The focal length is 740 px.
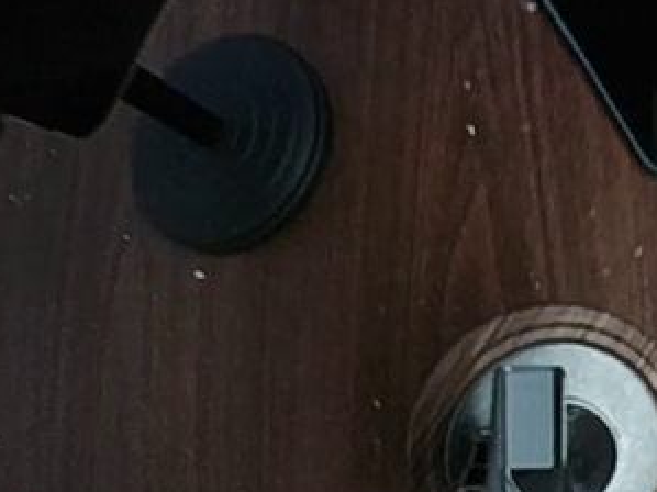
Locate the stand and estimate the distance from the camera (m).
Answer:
(614, 457), 0.207 m

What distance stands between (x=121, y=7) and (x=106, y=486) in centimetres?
26.1

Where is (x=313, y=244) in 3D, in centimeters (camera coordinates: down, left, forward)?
(-0.1, 0.7, 35.0)

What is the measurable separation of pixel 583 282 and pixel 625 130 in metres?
0.07

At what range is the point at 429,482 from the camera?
0.22 m

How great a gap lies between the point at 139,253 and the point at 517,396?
0.27 m

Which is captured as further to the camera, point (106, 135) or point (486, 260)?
point (106, 135)

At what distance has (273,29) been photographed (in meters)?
0.38

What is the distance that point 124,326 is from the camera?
0.39m

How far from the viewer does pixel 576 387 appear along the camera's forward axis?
21.2 cm

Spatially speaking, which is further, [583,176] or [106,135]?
[106,135]

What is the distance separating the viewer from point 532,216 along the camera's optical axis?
31.2cm

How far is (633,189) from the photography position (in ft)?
0.97

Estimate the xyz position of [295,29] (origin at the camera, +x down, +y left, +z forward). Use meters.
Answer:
(-0.112, 0.020, 0.375)

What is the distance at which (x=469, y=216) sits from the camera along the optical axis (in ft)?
1.06

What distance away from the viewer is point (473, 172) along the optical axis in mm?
325

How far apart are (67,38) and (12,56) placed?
0.02 m
